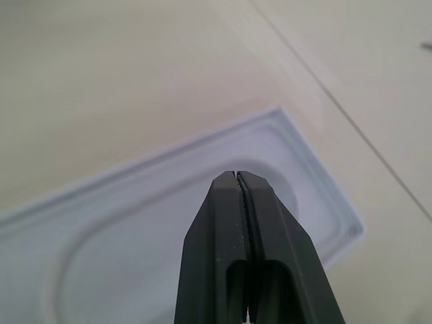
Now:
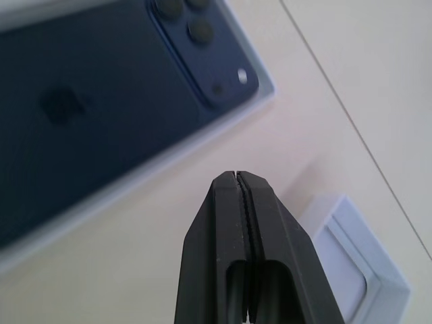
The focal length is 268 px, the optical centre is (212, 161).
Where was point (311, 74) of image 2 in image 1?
[395, 186]
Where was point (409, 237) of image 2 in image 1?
out of view
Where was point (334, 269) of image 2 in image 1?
out of view
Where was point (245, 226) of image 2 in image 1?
on the gripper
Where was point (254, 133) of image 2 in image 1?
[338, 263]
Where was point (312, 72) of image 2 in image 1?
[395, 183]
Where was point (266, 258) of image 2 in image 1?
on the gripper
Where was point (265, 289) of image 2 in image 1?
on the gripper
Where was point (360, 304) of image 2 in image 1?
out of view
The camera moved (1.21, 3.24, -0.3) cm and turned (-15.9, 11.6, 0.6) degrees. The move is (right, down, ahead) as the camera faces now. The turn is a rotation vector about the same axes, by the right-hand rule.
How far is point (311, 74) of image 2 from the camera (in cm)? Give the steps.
Same point in image 1: (395, 186)
Lens distortion: small
With the camera's turn undone = (395, 186) rotated by (15.9, -11.6, -0.6) degrees = (326, 111)
Disparity in y = 111 − 74 = 37 px
Pixels from centre = 111 − 161 = -50 px
Depth = (focal length × move down − pixels from centre × move ahead) ÷ disparity = (268 × 3.24 − (-50) × (-0.3)) ÷ 37 = (868.32 − 15) ÷ 37 = 853.32 ÷ 37 = 23.1 cm
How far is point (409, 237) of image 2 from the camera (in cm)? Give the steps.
Same point in image 1: out of view, so can't triangulate
Depth ≈ 25.1 cm
